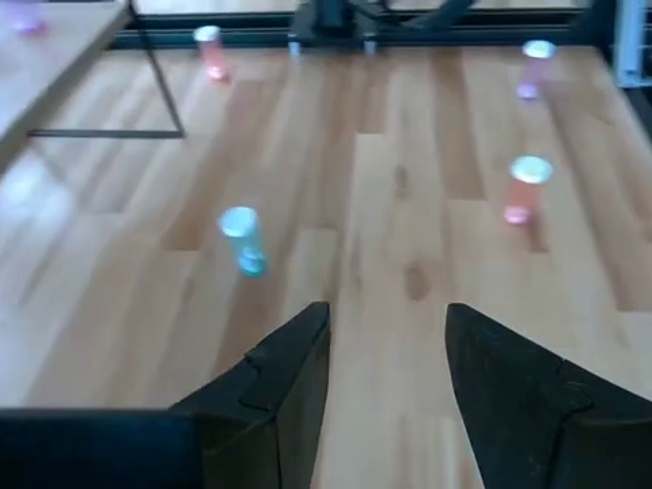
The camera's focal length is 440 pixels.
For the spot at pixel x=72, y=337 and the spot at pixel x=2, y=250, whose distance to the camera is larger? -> the spot at pixel x=2, y=250
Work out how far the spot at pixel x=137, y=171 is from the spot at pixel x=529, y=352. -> approx. 48.9 cm
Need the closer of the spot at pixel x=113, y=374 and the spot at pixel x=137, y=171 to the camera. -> the spot at pixel x=113, y=374
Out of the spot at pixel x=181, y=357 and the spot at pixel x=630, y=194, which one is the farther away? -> the spot at pixel x=630, y=194
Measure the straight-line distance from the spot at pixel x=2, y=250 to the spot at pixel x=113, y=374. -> approx. 19.5 cm
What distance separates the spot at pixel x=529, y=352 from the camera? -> approx. 7.6 cm
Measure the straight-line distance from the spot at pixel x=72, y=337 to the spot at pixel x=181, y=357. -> approx. 9.5 cm
